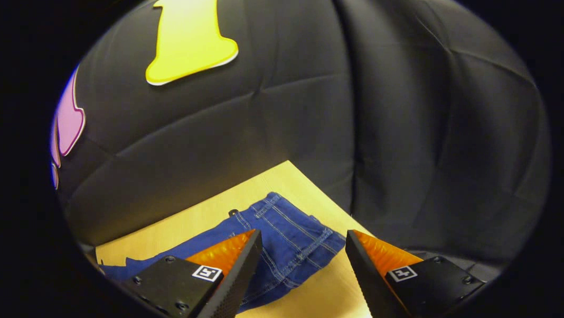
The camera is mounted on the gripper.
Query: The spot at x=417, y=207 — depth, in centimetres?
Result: 40.8 cm
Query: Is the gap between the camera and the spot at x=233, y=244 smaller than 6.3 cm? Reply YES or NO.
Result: NO
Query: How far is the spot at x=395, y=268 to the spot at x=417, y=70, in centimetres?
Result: 46.2 cm
